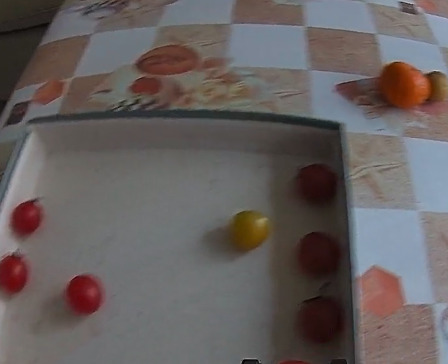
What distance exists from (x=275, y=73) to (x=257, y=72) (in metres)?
0.014

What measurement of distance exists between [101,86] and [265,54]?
13.7 centimetres

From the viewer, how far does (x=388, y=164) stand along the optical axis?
0.859 ft

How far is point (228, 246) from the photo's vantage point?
22.9cm

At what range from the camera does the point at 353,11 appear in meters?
0.365

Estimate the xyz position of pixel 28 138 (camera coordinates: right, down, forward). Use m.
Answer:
(-0.135, -0.035, 0.252)

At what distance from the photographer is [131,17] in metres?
0.370

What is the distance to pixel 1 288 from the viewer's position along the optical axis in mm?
212

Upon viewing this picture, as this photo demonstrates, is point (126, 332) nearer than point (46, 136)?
Yes

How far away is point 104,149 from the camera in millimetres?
273

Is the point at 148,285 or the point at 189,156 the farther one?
the point at 189,156

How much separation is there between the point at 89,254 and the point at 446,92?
28.8 centimetres

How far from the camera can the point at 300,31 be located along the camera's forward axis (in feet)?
1.127

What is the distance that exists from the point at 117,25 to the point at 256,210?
0.248 meters

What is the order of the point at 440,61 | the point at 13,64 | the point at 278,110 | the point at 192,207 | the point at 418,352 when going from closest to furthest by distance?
the point at 418,352
the point at 192,207
the point at 278,110
the point at 440,61
the point at 13,64

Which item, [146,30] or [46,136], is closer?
[46,136]

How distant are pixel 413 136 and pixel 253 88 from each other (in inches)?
4.98

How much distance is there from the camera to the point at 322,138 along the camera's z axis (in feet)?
0.813

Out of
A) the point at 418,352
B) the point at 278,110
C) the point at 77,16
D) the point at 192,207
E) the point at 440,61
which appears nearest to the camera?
the point at 418,352

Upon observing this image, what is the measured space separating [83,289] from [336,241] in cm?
14.2

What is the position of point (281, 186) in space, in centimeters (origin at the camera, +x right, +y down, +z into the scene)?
(3.6, 0.3, 25.1)

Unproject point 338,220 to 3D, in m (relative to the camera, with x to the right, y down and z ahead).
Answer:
(0.065, 0.021, 0.218)

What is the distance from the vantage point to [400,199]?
0.246 metres
